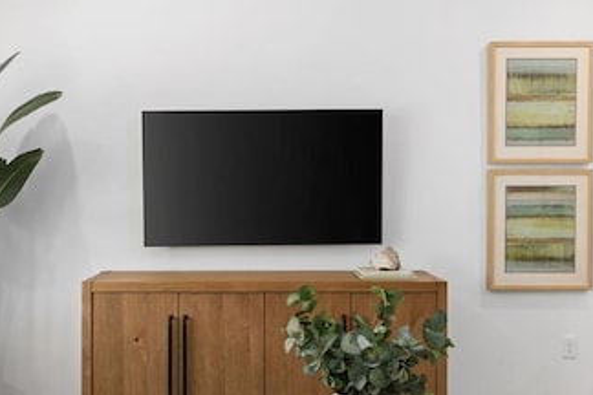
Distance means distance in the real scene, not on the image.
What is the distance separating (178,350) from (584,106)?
2.56m

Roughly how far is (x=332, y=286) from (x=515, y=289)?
1.18 meters

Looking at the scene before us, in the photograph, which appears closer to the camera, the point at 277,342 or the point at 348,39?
the point at 277,342

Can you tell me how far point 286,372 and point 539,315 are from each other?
5.05 ft

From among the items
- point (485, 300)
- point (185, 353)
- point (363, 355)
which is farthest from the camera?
point (485, 300)

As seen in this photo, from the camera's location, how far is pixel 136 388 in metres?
3.52

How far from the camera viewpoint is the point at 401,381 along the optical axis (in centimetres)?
214

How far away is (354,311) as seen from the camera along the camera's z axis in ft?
11.9

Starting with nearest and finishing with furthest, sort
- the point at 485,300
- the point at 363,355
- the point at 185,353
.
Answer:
the point at 363,355
the point at 185,353
the point at 485,300

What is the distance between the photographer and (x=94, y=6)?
4145mm

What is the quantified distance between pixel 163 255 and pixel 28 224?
76 cm

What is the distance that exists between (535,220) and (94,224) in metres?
2.43

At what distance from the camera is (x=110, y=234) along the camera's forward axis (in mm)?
4073

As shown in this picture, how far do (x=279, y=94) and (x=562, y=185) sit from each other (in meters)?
1.64

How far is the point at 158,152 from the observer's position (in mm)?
3998

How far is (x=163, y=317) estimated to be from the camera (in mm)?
3559

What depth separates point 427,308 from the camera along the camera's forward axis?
11.9 ft

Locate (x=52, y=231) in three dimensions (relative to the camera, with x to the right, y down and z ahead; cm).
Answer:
(-135, 19, 405)

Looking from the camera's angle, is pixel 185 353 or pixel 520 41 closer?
pixel 185 353

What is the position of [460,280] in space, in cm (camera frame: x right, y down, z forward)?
(91, 47, 417)

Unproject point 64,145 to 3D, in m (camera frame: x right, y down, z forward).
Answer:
(-1.27, -0.28, 4.08)

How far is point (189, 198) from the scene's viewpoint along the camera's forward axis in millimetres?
4015
